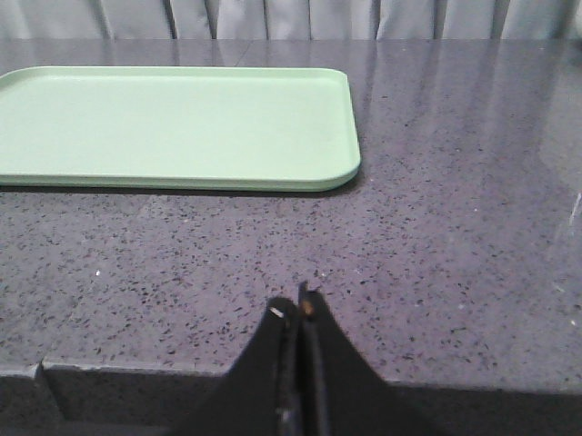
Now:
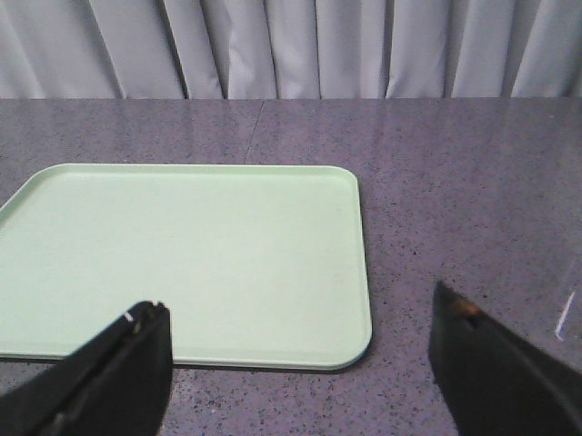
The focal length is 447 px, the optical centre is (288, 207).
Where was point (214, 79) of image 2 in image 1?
[203, 18]
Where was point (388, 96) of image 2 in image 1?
[379, 37]
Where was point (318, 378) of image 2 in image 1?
[302, 200]
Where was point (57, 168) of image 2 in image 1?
[36, 69]
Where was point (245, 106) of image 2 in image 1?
[234, 44]
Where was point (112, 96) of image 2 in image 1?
[99, 36]
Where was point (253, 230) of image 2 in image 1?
[237, 109]
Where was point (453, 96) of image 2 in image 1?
[444, 38]
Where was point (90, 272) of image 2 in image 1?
[60, 133]
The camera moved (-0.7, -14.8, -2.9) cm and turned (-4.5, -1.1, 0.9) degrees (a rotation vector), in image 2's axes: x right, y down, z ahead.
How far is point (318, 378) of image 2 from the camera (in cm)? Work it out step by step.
Match in image 1: (302, 200)
Lens distortion: small
Without the rotation = (302, 200) rotated by (4.5, 1.1, -0.9) degrees = (310, 164)
Disparity in y = 164 - 378 = -214 px
Pixels from centre = 164 - 207 = -43 px
Depth = (focal length * move down - pixels from centre * move ahead) / disparity = (447 * (-14.8) - (-43) * (-2.9)) / (-214) = (-6615.6 - 124.7) / (-214) = -6740.3 / (-214) = 31.5 cm
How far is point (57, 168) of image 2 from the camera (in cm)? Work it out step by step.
Match in image 1: (36, 69)
Lens distortion: small
Without the rotation = (36, 69) rotated by (4.5, 1.1, -0.9) degrees = (38, 35)
Disparity in y = 35 - 168 = -133 px
Pixels from centre = 35 - 207 = -172 px
Depth = (focal length * move down - pixels from centre * move ahead) / disparity = (447 * (-14.8) - (-172) * (-2.9)) / (-133) = (-6615.6 - 498.8) / (-133) = -7114.4 / (-133) = 53.5 cm
